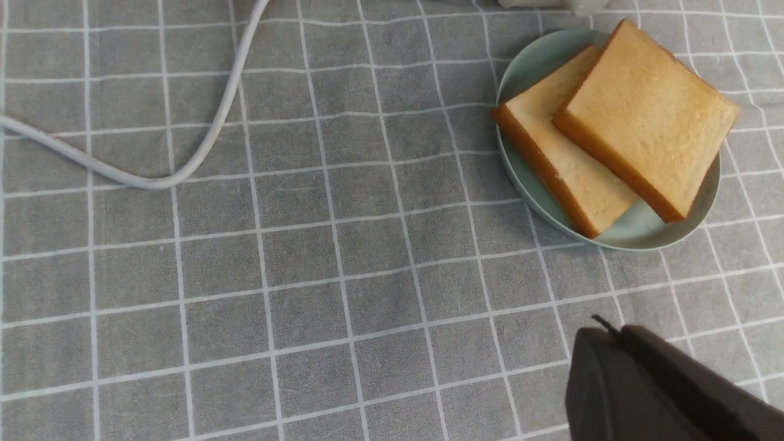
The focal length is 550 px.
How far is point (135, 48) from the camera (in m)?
0.371
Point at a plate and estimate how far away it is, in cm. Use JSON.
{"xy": [638, 233], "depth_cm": 41.8}
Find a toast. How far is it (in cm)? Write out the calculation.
Position in the image: (646, 117)
Opposite edges: (587, 74), (707, 169)
Size in pixels = √((707 − 587)² + (169 − 74)²) = 153 px
Real size ≈ 10.6 cm
Depth = focal length × real size ÷ size in pixels = 550 × 10.6 ÷ 153 = 38.1 cm
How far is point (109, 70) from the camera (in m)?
0.362
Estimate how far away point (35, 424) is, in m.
0.288
